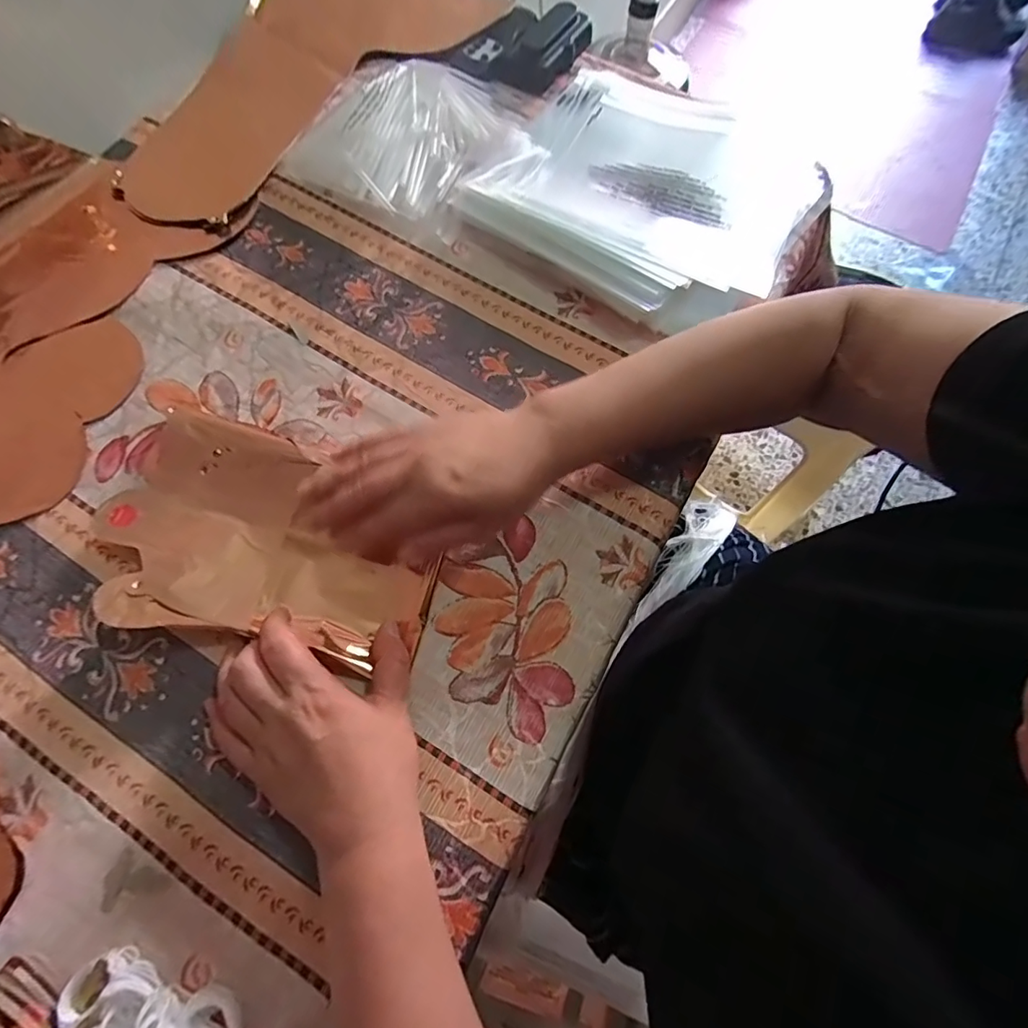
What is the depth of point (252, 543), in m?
0.318
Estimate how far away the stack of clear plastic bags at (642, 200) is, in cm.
44.8
